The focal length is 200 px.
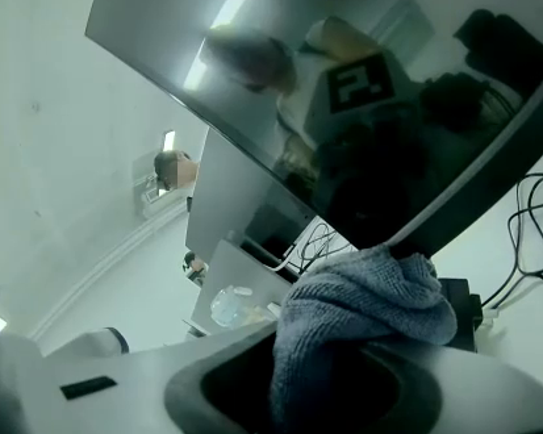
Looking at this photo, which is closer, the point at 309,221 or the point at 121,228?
the point at 309,221

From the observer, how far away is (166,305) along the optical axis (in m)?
3.137

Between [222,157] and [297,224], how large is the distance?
0.270 m

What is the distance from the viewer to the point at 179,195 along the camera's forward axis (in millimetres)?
4236

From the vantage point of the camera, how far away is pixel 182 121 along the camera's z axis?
328.7cm

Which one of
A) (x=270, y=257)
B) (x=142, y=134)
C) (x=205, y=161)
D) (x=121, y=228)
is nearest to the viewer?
(x=270, y=257)

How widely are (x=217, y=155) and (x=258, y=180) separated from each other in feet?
0.459

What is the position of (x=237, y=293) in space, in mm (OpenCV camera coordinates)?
(-77, 165, 414)

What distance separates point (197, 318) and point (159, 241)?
11.237 ft

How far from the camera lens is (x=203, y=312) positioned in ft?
2.708

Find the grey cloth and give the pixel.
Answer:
(362,296)

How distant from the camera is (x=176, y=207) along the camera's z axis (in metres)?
4.072

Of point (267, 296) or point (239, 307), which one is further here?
point (267, 296)

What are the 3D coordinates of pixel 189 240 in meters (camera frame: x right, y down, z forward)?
(-0.362, 0.099, 0.862)

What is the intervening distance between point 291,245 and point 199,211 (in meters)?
0.366

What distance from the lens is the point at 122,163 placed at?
2.911m

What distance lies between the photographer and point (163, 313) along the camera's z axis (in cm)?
303.3

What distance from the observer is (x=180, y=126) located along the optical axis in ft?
11.019
